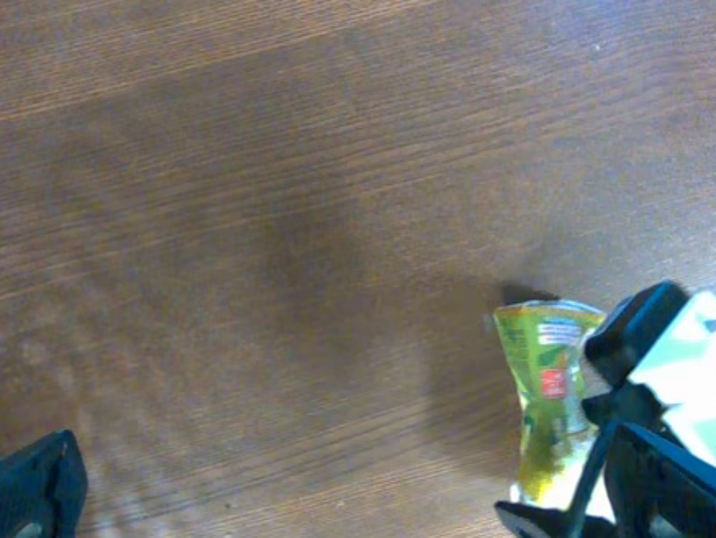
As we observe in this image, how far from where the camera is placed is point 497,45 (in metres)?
0.337

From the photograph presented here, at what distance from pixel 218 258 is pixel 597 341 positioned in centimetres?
23.0

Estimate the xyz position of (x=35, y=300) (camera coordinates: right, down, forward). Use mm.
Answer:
(-209, 21, 339)

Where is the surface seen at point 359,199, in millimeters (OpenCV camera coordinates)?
(1, -44, 340)

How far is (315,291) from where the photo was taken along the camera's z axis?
1.120 feet

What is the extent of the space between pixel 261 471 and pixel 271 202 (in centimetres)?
17.4

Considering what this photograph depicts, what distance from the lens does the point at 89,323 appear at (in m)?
0.340

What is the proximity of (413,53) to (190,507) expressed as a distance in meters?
0.326

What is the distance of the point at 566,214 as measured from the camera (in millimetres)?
343

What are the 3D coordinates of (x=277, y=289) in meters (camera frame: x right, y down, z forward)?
(-0.052, 0.013, 0.341)

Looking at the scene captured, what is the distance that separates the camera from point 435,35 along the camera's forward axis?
33.6cm

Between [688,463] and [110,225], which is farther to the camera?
[110,225]

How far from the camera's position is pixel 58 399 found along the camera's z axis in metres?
0.341

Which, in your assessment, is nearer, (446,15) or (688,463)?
(688,463)

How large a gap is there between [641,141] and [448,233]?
0.451 ft

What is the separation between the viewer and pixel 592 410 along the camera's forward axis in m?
0.278

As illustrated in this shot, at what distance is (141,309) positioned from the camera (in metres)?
0.340

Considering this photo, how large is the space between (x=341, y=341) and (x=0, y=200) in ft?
0.779

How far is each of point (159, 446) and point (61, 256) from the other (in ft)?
0.454

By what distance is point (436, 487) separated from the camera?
1.139 feet

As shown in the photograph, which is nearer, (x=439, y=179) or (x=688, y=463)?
(x=688, y=463)
